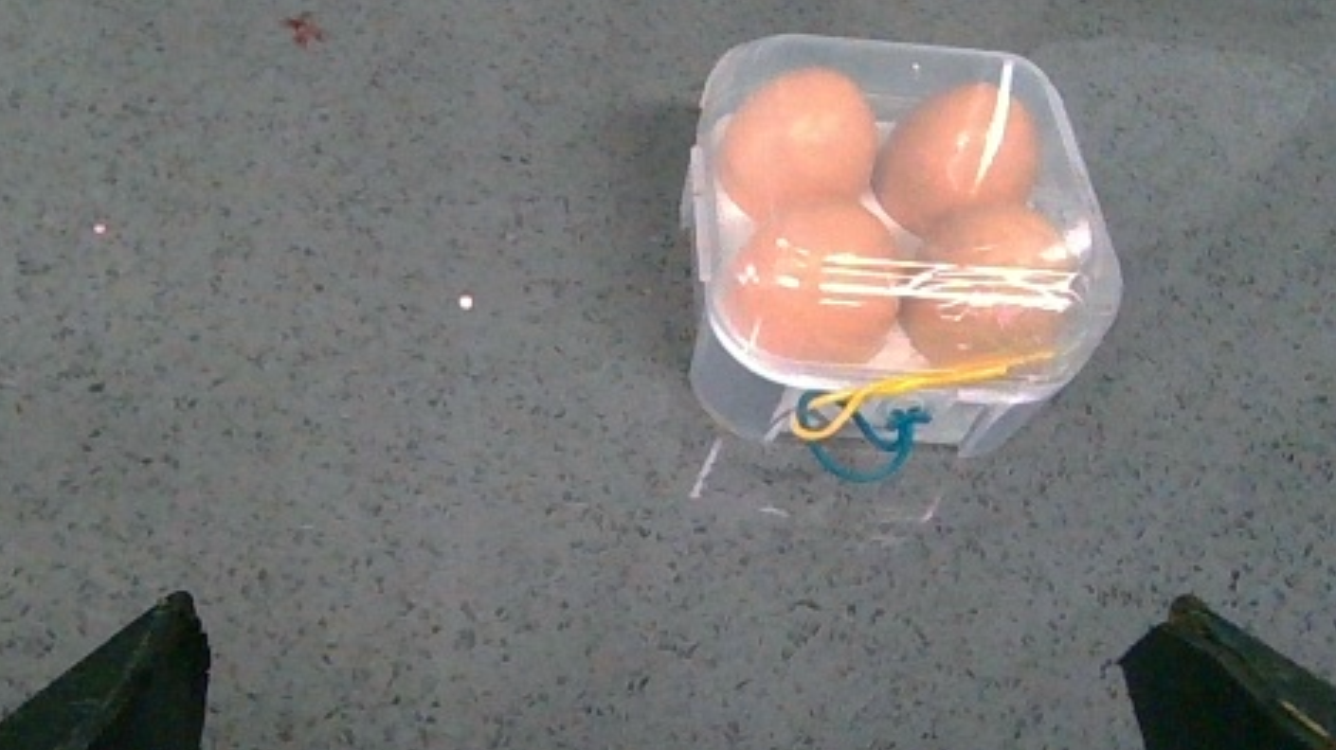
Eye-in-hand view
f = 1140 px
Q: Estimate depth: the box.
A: Roughly 29.2 cm.
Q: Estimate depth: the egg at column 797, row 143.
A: Roughly 28.6 cm.
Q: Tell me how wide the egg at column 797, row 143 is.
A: Roughly 4.3 cm.
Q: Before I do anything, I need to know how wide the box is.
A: Roughly 10.2 cm.
